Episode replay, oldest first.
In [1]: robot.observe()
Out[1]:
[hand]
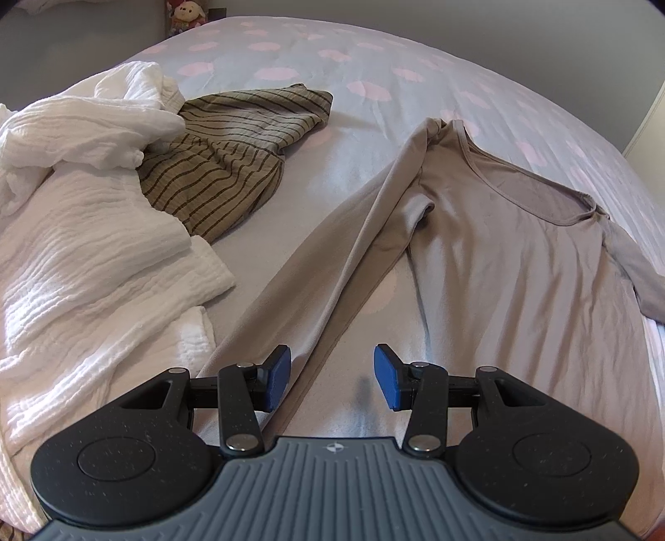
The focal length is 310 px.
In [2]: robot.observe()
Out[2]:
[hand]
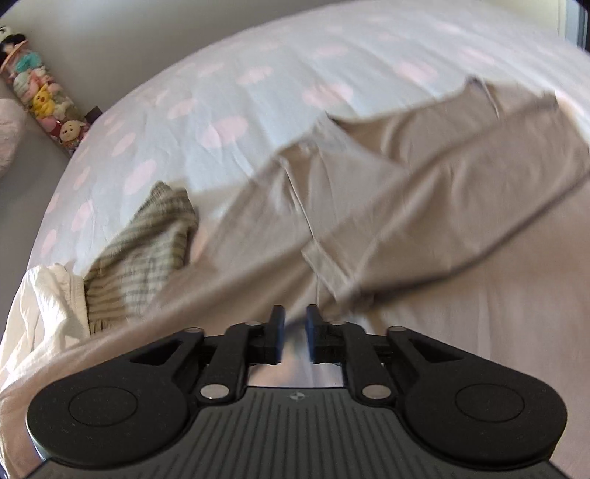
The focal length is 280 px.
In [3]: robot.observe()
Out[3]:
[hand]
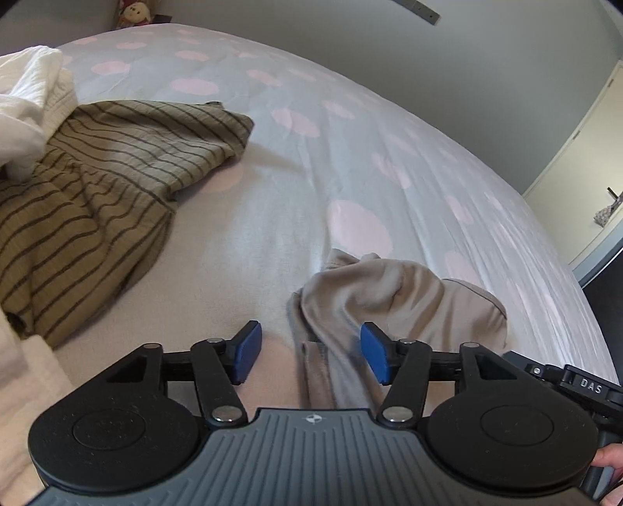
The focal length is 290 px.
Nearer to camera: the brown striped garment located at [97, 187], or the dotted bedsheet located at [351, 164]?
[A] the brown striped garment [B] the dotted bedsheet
[A] the brown striped garment
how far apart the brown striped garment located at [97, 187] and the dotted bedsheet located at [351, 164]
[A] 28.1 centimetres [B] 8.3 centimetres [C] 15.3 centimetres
[A] 28.1 centimetres
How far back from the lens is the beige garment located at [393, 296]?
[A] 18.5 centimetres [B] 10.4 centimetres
[A] 18.5 centimetres
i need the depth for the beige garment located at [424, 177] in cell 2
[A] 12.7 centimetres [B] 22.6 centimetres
[B] 22.6 centimetres
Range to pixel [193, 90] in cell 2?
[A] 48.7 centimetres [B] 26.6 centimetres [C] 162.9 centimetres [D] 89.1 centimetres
[A] 48.7 centimetres
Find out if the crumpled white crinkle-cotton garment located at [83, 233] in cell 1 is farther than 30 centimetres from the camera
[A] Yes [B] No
[B] No
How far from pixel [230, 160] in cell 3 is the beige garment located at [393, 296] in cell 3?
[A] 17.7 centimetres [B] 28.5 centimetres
[A] 17.7 centimetres
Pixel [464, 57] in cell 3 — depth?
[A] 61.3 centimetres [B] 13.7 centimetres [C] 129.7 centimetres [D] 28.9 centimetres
[C] 129.7 centimetres
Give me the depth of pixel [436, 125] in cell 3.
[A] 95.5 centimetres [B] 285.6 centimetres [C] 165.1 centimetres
[C] 165.1 centimetres
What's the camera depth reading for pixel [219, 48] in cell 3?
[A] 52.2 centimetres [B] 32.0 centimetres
[A] 52.2 centimetres
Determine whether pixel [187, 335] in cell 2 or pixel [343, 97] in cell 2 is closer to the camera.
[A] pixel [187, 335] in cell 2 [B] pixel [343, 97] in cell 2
[A] pixel [187, 335] in cell 2
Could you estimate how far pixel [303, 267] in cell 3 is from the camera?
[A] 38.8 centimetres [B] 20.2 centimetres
[B] 20.2 centimetres
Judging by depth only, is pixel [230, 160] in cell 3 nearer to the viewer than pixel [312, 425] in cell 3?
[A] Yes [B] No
[B] No
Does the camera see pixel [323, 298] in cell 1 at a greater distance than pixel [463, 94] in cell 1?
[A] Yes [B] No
[B] No
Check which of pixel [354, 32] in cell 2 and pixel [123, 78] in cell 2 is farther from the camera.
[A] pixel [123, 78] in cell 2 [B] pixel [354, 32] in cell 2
[A] pixel [123, 78] in cell 2
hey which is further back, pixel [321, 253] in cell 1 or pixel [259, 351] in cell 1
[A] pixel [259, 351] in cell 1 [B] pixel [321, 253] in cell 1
[B] pixel [321, 253] in cell 1
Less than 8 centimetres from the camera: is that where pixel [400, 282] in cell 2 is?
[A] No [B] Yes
[A] No
